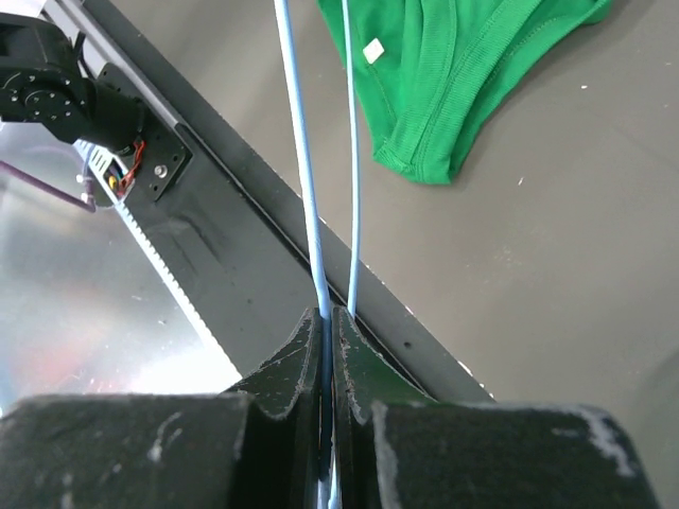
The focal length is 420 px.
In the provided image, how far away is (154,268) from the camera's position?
0.445 metres

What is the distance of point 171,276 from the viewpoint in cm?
43.2

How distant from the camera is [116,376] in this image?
460 millimetres

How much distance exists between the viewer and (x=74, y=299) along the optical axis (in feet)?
1.663

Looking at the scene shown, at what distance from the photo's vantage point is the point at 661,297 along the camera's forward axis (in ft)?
0.811

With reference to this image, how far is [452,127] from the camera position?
11.32 inches

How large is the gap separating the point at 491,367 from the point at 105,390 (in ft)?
1.369

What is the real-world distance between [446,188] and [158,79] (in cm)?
36.7

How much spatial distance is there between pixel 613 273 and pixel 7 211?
0.743 meters

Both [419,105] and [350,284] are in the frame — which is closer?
[419,105]

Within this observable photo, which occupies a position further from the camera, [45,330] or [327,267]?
[45,330]

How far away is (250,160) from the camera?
410mm

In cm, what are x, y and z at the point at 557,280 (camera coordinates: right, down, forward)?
(14.4, 1.5, 27.3)

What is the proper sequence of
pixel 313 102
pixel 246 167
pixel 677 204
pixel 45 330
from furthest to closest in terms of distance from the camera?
pixel 45 330
pixel 246 167
pixel 313 102
pixel 677 204

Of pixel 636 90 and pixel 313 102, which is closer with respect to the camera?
pixel 636 90

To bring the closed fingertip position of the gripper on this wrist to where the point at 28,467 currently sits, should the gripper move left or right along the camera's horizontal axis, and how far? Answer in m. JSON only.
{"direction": "left", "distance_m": 0.019}

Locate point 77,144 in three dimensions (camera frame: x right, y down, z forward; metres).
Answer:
(-0.339, -0.147, 0.533)

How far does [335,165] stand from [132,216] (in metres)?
0.259

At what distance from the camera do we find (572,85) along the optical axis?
0.277 metres

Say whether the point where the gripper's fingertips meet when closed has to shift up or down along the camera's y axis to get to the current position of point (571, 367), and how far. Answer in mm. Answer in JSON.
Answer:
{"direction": "down", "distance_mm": 51}

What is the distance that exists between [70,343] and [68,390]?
57 mm

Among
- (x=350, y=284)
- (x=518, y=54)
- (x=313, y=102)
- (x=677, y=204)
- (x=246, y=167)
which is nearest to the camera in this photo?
(x=677, y=204)

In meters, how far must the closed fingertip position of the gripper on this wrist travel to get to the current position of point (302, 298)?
0.214

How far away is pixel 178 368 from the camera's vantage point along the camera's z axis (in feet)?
1.372

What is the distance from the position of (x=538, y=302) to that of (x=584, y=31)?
0.609ft

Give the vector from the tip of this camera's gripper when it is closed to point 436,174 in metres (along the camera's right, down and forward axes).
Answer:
(0.073, -0.080, 0.147)

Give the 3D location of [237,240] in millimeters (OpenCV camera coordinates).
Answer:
(-98, -17, 397)
